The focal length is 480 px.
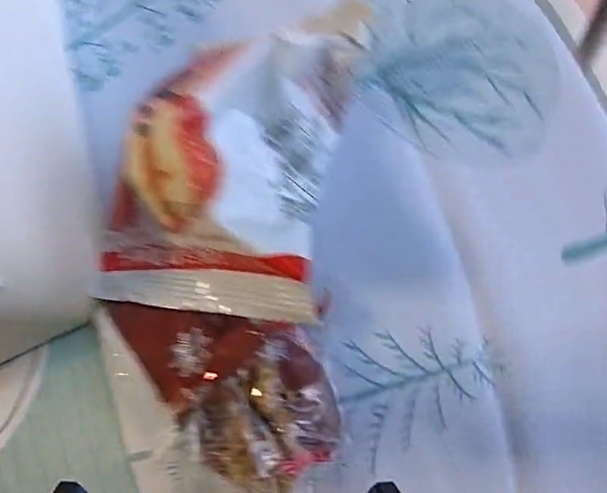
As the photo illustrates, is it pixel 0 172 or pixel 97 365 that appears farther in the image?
pixel 97 365

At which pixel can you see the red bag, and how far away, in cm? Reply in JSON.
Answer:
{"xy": [216, 178], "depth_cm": 11.6}

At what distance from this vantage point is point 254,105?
0.413 feet

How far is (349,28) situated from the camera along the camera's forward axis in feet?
0.423

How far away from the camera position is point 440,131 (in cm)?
16.9

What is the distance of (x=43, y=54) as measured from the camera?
7.17 inches

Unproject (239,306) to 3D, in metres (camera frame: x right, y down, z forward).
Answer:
(-0.017, 0.016, 0.126)

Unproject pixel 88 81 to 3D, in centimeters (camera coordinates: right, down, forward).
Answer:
(-10.0, -8.7, 20.9)

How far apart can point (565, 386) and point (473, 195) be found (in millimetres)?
73

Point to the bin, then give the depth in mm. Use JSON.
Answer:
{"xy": [14, 139], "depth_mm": 136}

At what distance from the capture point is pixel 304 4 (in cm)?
19.2

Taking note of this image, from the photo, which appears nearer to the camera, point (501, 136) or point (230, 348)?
point (230, 348)

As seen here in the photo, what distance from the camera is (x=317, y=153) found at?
0.156 metres

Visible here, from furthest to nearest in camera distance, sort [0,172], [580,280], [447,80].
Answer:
[447,80] → [580,280] → [0,172]

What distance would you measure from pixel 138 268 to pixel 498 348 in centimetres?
12.4

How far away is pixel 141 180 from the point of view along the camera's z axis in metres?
0.129

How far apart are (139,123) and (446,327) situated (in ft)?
0.382

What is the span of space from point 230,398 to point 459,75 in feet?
0.478

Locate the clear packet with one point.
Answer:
(264, 426)

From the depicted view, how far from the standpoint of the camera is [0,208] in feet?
0.383
